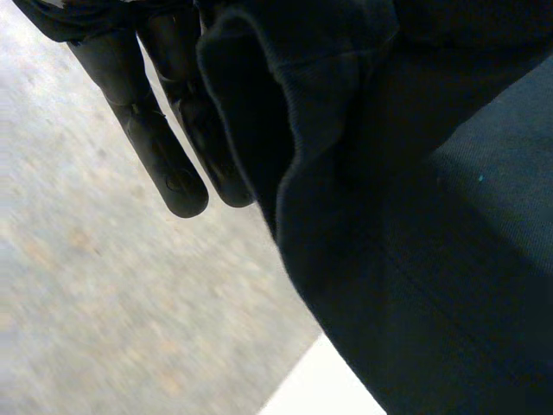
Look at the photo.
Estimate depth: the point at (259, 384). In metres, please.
The point at (259, 384) sits about 0.573 m away.
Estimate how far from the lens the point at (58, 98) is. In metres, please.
Roughly 0.540 m.
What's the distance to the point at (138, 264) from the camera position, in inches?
Depth: 21.4 in.
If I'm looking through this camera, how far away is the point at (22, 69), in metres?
It's about 0.530 m away.
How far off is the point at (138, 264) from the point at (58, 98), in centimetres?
Approximately 29.5 cm.
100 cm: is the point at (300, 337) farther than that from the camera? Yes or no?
no
